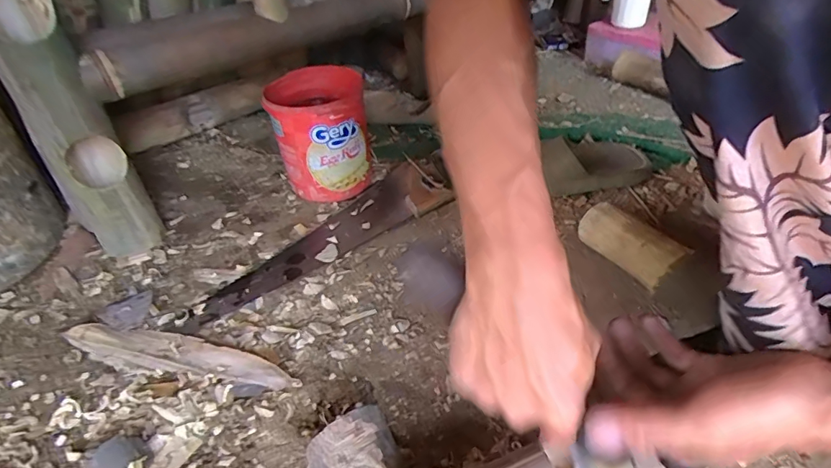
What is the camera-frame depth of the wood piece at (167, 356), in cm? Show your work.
Edge pixels: (63, 338), (283, 370)
True size parallel to the image plane ≈ 23.8 cm
Size in pixels = sqrt((283 - 63)^2 + (370 - 338)^2) = 222 px
Focal length ≈ 480 px
Distance = focal length * true size / size in pixels = 480 * 23.8 / 222 = 51.5 cm
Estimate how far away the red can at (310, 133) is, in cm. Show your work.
Edge pixels: (316, 65), (316, 202)
True size parallel to the image plane ≈ 20.6 cm
Size in pixels = 202 - 65 = 137 px
Distance = focal length * true size / size in pixels = 480 * 20.6 / 137 = 72.2 cm
